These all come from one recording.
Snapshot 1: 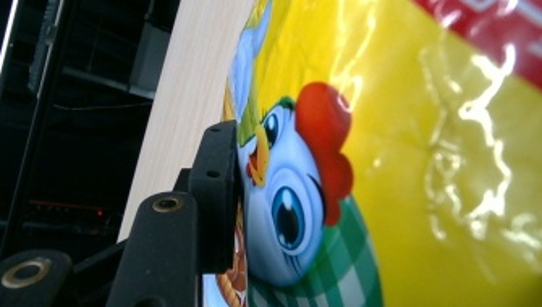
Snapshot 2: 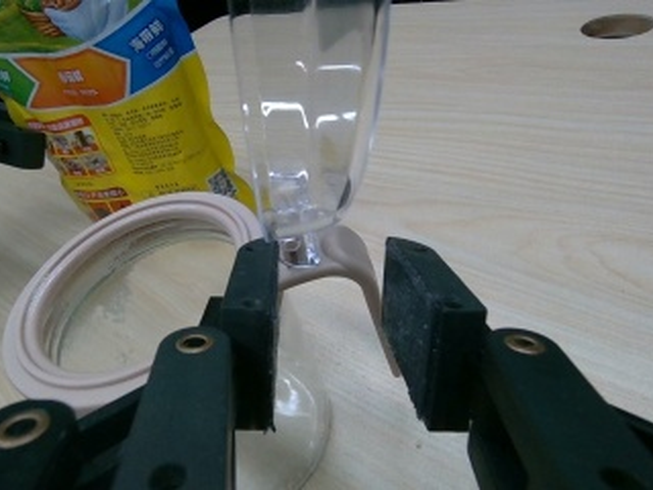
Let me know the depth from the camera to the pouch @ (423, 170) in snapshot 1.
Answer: Around 5.6cm.
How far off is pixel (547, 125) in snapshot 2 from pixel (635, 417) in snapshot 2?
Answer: Roughly 26.7cm.
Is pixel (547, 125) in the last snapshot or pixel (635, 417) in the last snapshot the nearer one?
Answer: Pixel (635, 417) in the last snapshot sits closer.
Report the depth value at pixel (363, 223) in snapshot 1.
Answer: About 6.3cm from the camera.
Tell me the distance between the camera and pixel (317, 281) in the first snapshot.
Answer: Maybe 7.2cm.
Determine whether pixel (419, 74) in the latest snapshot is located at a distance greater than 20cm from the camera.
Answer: yes
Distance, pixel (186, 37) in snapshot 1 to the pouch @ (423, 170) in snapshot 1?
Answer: Around 45.9cm.
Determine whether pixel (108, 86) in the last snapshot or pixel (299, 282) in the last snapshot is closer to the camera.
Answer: Pixel (299, 282) in the last snapshot is closest.
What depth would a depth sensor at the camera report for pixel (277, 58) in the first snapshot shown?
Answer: That's 8.5cm.
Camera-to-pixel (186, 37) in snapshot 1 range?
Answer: Around 46.5cm.
